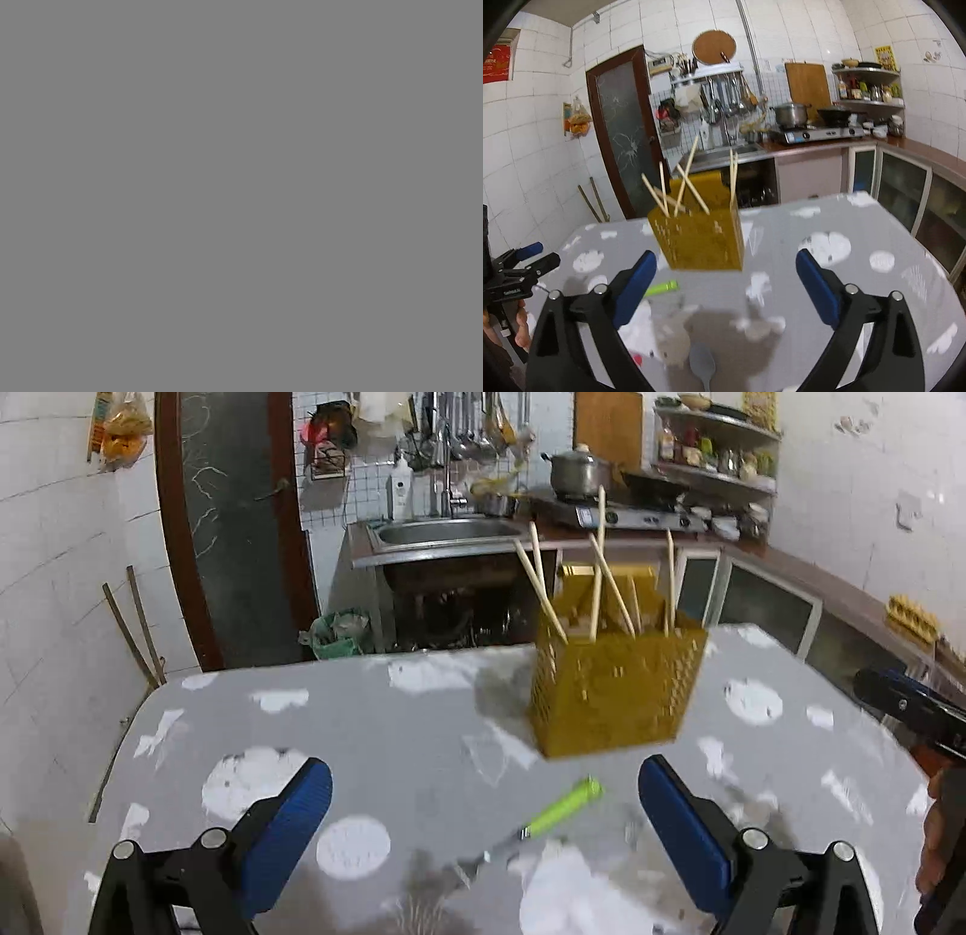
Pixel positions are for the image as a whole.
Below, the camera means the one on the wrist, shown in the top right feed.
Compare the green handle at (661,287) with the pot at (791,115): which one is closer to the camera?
green handle
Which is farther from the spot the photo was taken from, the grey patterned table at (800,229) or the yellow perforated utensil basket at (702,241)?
grey patterned table
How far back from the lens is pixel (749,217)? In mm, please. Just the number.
468
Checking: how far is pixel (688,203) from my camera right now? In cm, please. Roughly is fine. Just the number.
37
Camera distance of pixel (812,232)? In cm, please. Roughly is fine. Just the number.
37
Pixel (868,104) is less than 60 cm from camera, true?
no
